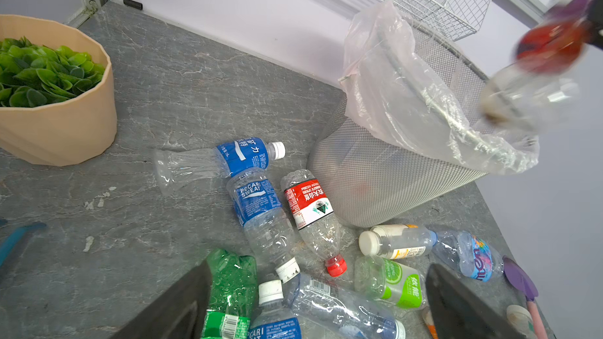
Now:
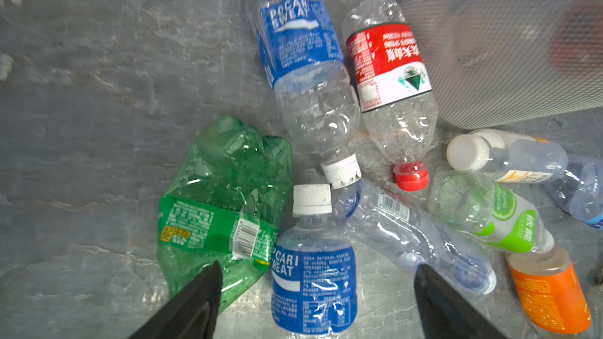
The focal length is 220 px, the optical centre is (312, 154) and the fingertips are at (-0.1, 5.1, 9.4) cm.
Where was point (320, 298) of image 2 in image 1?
out of view
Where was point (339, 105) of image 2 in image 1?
[280, 231]
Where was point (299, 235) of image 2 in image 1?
[264, 317]
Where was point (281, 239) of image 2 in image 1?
[252, 324]
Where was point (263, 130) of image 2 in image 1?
[238, 253]
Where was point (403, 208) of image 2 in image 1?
[325, 286]
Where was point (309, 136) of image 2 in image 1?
[266, 252]
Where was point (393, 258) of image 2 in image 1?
[335, 331]
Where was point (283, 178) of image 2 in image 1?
[251, 281]
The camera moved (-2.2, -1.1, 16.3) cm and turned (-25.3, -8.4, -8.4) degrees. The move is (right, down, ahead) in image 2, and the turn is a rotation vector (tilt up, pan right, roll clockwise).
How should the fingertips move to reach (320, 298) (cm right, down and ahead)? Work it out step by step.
Same point in image 1: out of view, so can't triangulate
Estimated depth ≈ 14.2 cm
Right of the camera ≈ 0.5 cm
Down from the camera ≈ 8.7 cm
From the fingertips = (right, down, depth) − fingertips = (0.5, 8.7, 14.2) − (-0.1, 5.1, 9.4) = (0.6, 3.6, 4.8) cm
Would closing now pinch that exact spot? no
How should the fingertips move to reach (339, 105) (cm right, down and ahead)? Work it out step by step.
Same point in image 1: (280, 231)
Lens distortion: small, but non-square pixels can throw off triangulation
Estimated depth ≈ 17.0 cm
Right of the camera ≈ 2.1 cm
Down from the camera ≈ -3.5 cm
From the fingertips = (right, down, depth) − fingertips = (2.1, -3.5, 17.0) − (-0.1, 5.1, 9.4) = (2.2, -8.6, 7.6) cm
Would closing now pinch that exact spot? no
